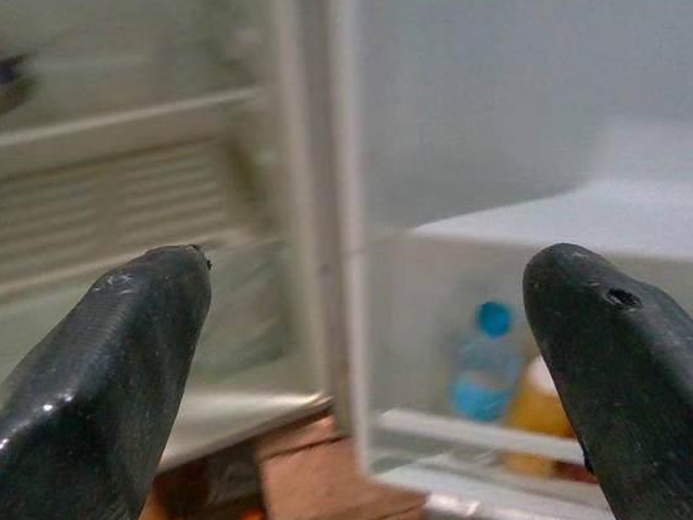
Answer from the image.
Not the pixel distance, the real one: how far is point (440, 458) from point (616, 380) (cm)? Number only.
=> 49
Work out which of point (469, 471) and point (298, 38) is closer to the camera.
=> point (298, 38)
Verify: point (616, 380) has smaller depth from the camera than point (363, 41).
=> Yes
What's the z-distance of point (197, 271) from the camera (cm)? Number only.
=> 10
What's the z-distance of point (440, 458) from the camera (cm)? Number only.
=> 52
